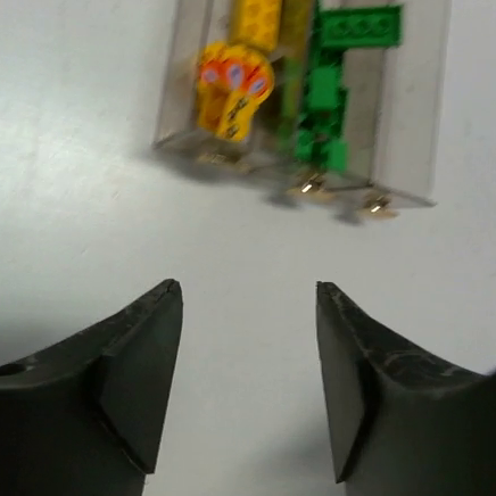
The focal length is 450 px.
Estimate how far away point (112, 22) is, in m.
0.30
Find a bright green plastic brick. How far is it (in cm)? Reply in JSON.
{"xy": [358, 26], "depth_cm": 36.2}
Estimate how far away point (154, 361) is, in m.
0.12
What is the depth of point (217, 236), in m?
0.35
